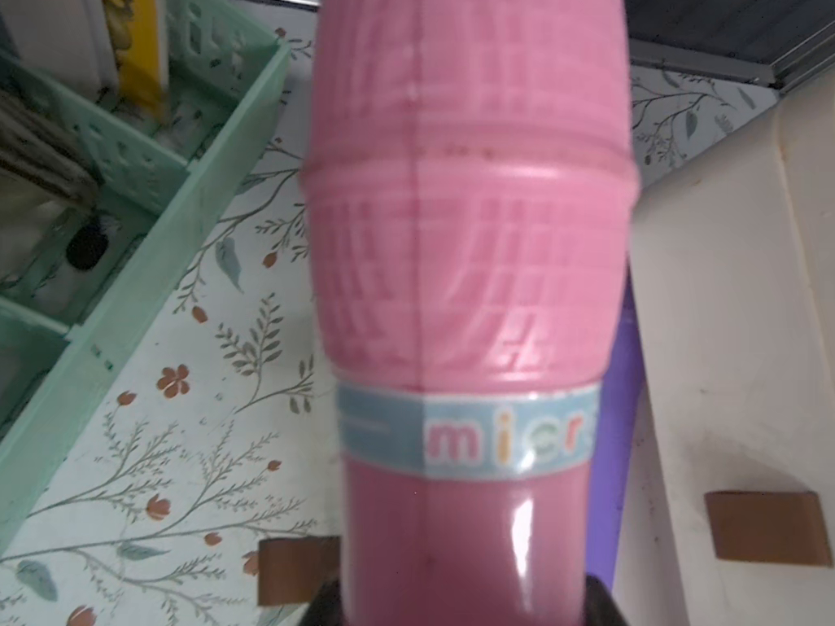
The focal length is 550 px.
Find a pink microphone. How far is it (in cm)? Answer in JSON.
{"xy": [468, 230], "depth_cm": 5.8}
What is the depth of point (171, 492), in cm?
28.5
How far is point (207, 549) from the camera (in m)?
0.285
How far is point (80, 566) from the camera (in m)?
0.262
